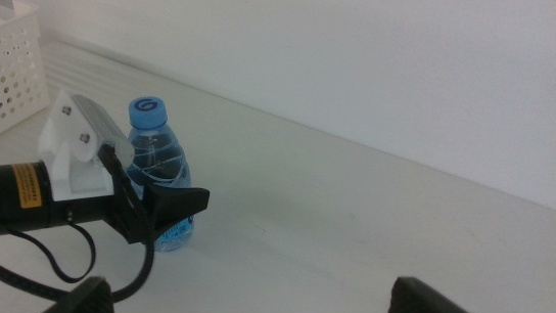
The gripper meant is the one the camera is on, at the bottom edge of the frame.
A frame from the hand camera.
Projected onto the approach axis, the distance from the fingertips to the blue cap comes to 28.2 cm.
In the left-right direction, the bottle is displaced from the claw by 7.0 cm left.
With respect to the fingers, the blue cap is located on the left.
